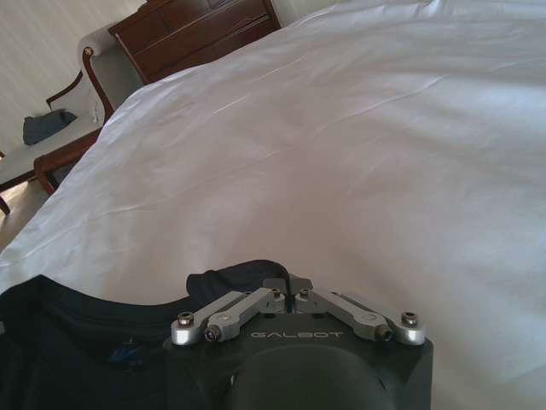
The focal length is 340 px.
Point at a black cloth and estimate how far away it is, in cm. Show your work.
Pixel: (40, 127)
Edge pixels: (23, 134), (68, 111)
Apparent size = sqrt((68 - 23)**2 + (134 - 111)**2) = 51 px
Real size ~ 44.6 cm
Depth = focal length * real size / apparent size = 340 * 44.6 / 51 = 297.3 cm
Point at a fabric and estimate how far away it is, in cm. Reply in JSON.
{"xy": [361, 149], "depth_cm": 37.6}
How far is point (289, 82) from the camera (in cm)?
64.7
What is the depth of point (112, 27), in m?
2.426
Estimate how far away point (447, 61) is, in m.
0.433
